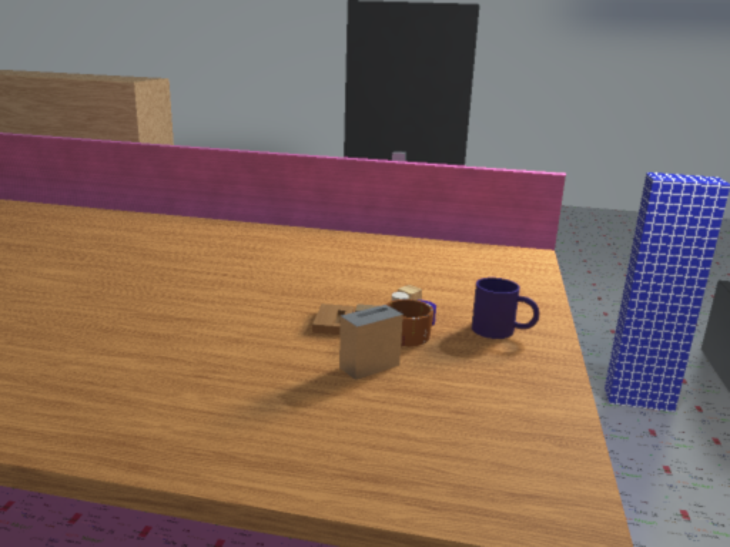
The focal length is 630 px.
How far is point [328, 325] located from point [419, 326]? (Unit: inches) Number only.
6

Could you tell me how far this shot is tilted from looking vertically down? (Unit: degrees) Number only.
69

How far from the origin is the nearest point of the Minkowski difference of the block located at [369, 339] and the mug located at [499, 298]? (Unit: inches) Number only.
6

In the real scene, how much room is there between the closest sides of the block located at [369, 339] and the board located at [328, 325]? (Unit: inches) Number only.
3

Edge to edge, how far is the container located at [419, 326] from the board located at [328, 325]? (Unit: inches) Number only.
2

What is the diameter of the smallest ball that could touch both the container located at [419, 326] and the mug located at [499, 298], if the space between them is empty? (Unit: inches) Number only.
3

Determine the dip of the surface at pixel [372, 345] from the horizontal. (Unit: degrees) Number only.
90

